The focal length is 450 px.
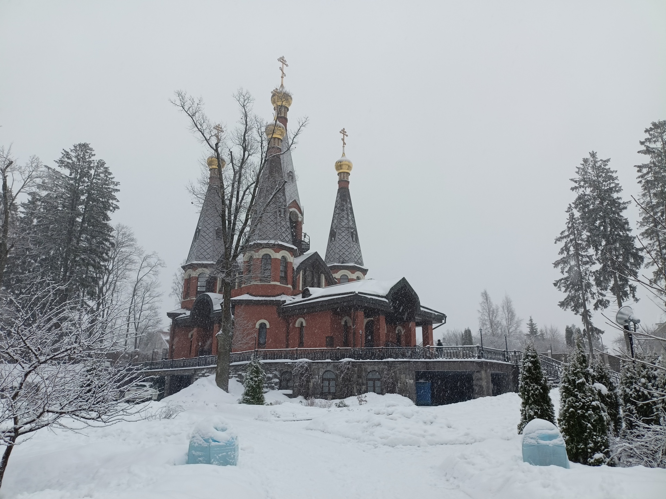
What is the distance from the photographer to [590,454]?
23.8 ft

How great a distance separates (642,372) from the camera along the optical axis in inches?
327

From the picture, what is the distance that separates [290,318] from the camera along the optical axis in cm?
2725

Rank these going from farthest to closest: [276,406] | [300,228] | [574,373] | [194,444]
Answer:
[300,228] → [276,406] → [574,373] → [194,444]

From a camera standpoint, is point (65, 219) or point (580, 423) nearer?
point (580, 423)

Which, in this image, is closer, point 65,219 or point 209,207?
point 65,219

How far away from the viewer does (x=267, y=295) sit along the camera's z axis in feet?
90.3

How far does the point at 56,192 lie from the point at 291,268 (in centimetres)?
1520

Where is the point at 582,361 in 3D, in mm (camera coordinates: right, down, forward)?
(4504, 2016, 8070)

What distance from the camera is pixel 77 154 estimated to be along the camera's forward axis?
1182 inches

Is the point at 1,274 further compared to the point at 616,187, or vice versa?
the point at 616,187

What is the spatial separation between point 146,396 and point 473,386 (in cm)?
1663

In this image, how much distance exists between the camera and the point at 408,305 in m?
26.8

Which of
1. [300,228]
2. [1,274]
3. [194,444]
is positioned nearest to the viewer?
[194,444]

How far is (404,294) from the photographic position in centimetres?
2622

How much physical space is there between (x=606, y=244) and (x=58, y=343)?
97.4 ft

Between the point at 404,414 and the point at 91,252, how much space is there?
24157 mm

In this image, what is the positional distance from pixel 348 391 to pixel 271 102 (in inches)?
904

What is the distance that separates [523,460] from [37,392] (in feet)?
22.6

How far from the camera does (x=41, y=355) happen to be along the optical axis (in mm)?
5641

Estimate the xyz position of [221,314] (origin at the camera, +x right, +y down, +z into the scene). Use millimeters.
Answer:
(-7529, 4400, 30141)

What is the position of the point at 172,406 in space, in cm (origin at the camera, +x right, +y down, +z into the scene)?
(-452, 444, 1262)

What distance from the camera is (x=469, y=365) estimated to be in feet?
64.3
